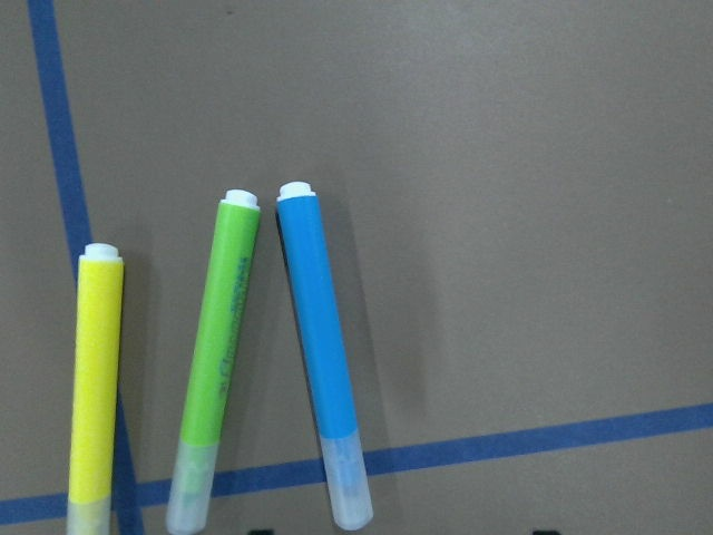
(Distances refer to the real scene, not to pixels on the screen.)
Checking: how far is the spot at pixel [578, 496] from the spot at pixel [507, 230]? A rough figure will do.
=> 11 cm.
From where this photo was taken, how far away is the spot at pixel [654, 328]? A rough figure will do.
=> 21 cm.
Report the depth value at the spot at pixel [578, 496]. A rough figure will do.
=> 21 cm.
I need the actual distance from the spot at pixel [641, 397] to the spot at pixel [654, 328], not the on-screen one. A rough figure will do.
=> 3 cm.
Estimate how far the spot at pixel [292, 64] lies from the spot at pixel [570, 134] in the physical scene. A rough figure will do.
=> 12 cm.
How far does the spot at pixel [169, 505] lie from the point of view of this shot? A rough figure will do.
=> 20 cm.
